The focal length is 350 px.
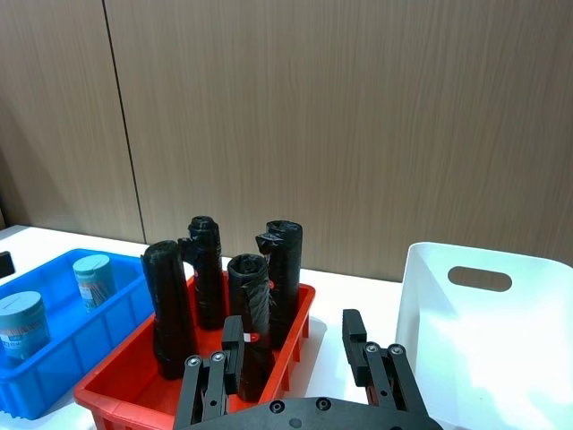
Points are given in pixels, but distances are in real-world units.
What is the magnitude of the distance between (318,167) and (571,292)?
0.379 metres

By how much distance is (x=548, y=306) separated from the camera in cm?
45.0

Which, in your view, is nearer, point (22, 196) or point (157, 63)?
point (157, 63)

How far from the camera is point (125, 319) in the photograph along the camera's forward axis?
18.79 inches

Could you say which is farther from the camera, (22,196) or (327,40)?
(22,196)

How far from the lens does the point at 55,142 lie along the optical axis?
74.2 centimetres

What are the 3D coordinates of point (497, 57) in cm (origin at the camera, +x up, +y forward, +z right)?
(20.9, 46.3, 28.2)

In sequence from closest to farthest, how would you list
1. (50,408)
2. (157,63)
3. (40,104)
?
1. (50,408)
2. (157,63)
3. (40,104)

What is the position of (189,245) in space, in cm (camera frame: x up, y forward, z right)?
(-3.8, 45.2, -12.2)

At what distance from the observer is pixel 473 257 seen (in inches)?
18.66

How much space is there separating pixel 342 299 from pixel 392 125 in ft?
0.933

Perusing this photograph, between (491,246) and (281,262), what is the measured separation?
0.353 m

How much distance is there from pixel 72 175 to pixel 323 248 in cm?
56.7

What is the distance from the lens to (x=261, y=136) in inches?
23.75

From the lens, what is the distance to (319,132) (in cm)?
57.1

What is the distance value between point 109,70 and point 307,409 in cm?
71.4

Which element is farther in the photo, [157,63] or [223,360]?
[157,63]

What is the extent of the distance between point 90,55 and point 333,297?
617 mm

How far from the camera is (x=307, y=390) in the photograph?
16.04 inches

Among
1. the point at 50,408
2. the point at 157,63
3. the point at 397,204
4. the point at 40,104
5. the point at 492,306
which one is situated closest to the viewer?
the point at 50,408

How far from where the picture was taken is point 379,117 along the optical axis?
53.5 cm

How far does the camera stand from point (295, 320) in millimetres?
461

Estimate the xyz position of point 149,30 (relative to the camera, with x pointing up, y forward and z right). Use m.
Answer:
(0.316, 0.595, -0.230)
